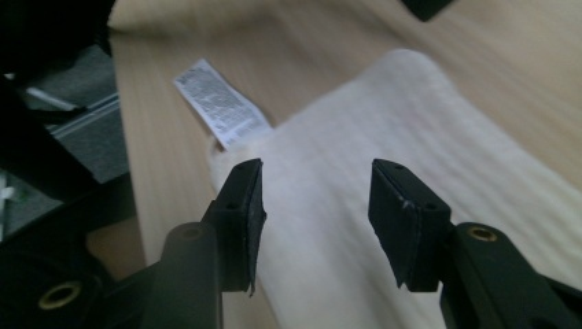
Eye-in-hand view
Which of the small white cloth label at <220, 114> or the surface at <442, 152> is the shorter distance from the camera? Use a full sentence.
=> Depth-wise, of the small white cloth label at <220, 114> and the surface at <442, 152>, the nearer is the surface at <442, 152>.
Which of the surface at <354, 126> or the surface at <94, 150> is the shorter distance from the camera? Use a full sentence.
=> Depth-wise, of the surface at <354, 126> and the surface at <94, 150>, the nearer is the surface at <354, 126>.
Find the depth of the surface at <213, 173>. A rough figure will do. Use a full sentence.
=> From the viewpoint of this photo, the surface at <213, 173> is 17cm away.
Find out if the surface at <509, 17> is farther than 8cm from the camera
=> Yep
